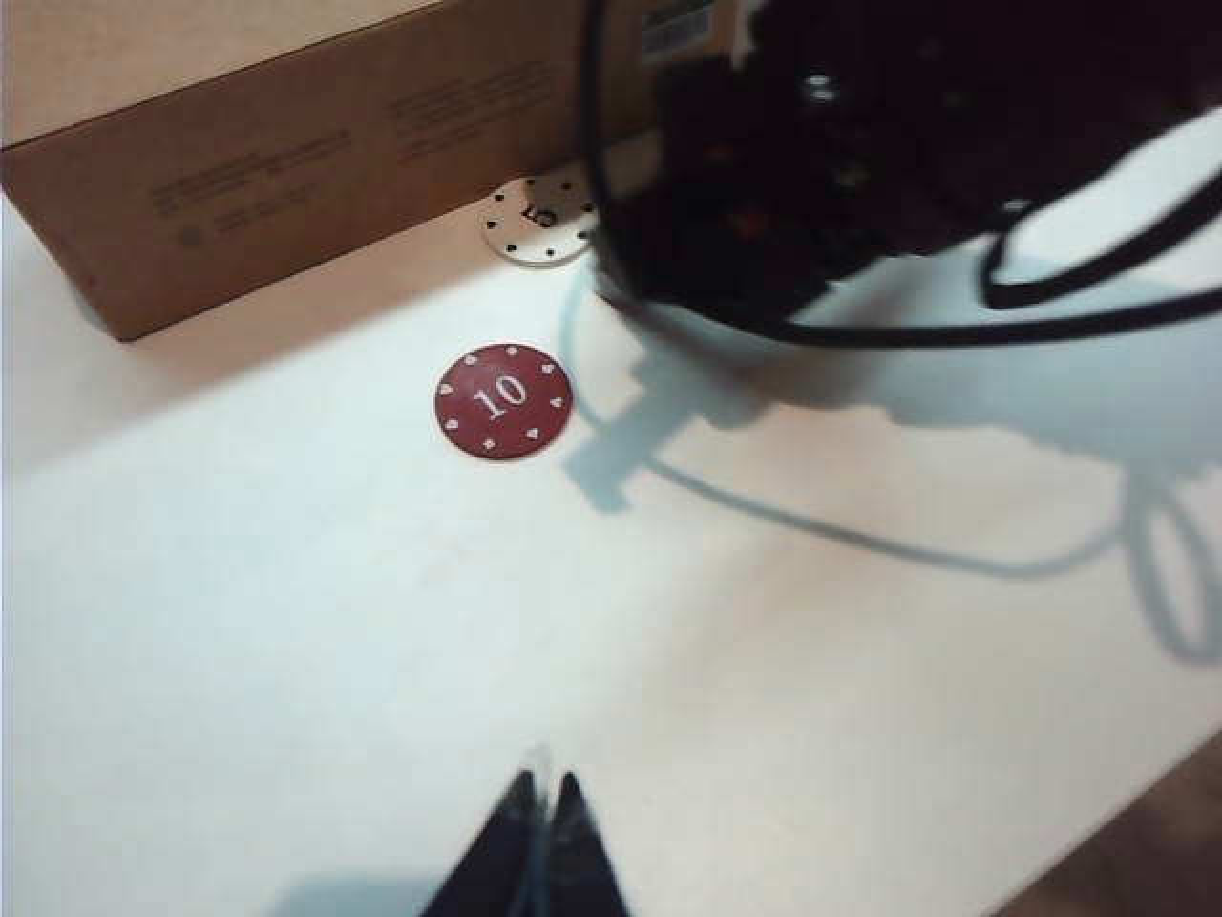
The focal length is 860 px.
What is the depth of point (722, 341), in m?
0.26
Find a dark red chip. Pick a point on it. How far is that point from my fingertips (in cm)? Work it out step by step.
Where the fingertips would meet: at (542, 808), depth ≈ 9.5 cm
Dark red chip: at (503, 398), depth ≈ 24.5 cm
Ahead = object depth − fingertip depth = 24.5 − 9.5 = 15.0 cm
Right of the fingertips ≈ -2.6 cm
Down from the fingertips ≈ -5.6 cm
Distance = √(ahead² + right² + down²) = √(15.0² + (-2.6)² + (-5.6)²) = 16.2 cm
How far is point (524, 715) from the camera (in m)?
0.20
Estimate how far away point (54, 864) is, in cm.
18.6
